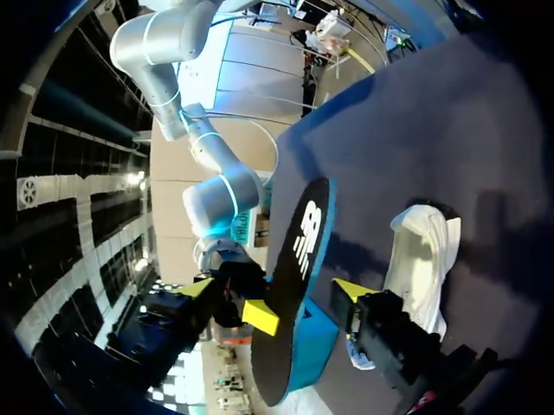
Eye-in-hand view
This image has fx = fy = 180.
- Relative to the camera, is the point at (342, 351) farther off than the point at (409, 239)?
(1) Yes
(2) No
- (1)
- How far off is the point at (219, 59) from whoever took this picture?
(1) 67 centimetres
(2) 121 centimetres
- (2)
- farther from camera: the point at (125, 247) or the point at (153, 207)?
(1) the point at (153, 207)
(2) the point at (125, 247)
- (2)
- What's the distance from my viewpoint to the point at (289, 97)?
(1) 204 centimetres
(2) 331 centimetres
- (1)
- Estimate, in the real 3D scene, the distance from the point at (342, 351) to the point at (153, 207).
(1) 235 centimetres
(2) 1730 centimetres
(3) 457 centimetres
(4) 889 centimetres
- (1)
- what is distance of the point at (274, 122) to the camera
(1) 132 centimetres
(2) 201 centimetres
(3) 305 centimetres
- (2)
